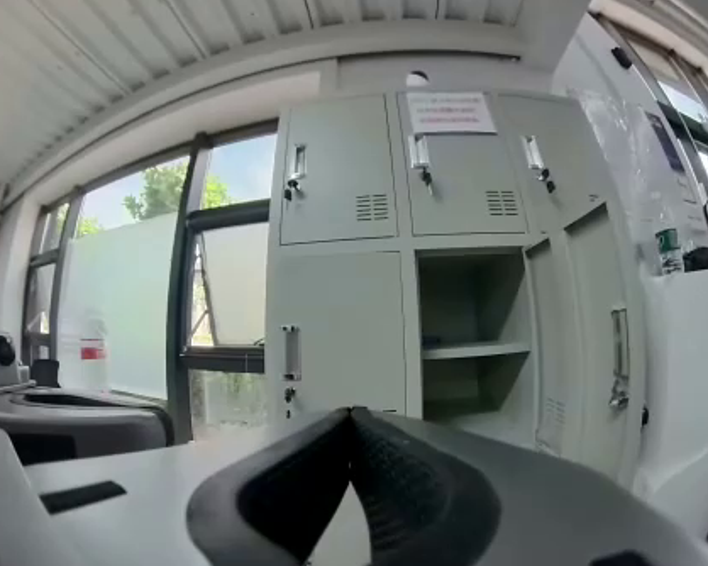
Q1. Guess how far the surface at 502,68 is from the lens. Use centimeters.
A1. 109.4 cm

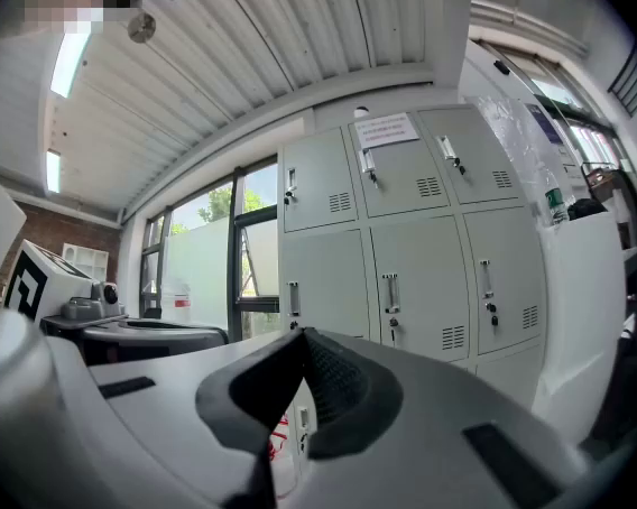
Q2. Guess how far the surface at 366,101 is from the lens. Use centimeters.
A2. 107.4 cm

